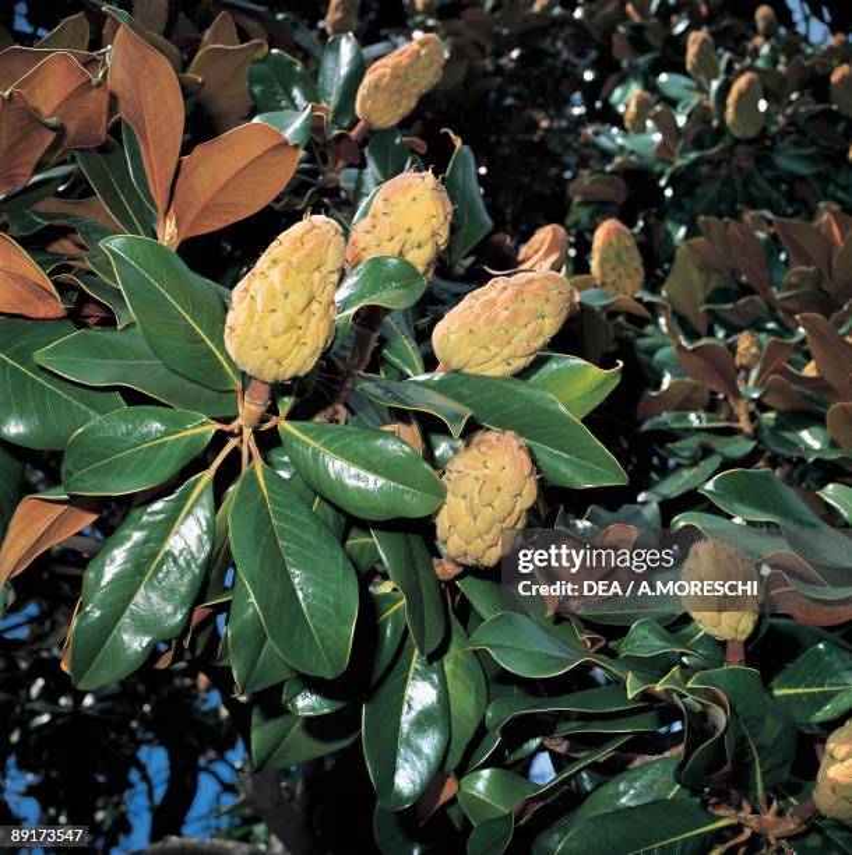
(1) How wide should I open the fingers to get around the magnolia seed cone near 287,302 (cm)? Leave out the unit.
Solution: 5
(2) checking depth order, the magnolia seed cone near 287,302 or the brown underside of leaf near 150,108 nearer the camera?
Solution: magnolia seed cone
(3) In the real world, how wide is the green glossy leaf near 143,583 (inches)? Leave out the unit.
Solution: 2
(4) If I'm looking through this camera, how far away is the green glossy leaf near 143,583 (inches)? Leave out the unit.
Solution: 33
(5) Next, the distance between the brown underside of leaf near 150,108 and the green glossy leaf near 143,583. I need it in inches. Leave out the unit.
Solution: 11
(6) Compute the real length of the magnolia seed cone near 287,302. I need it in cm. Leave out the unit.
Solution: 9
